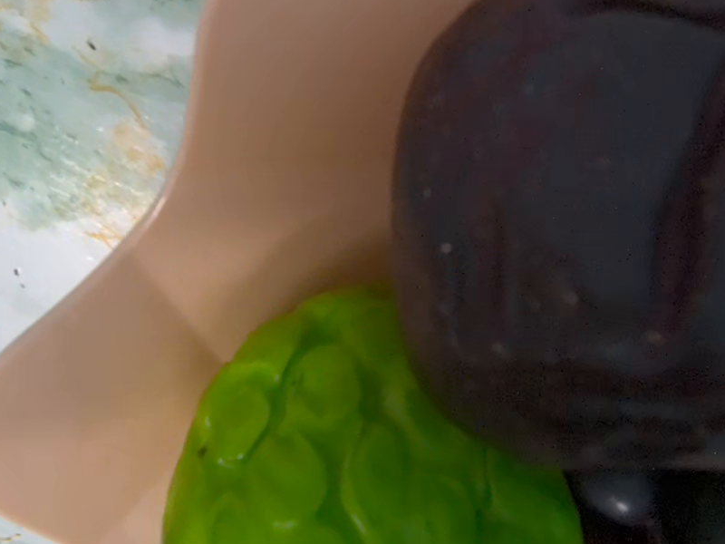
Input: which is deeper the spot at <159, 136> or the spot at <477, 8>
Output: The spot at <159, 136>.
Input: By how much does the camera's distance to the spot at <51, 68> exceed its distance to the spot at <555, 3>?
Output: 7.9 cm.
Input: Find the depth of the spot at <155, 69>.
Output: 14.4 cm.
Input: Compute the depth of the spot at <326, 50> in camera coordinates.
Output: 8.5 cm.
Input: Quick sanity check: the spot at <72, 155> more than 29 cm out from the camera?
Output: No.
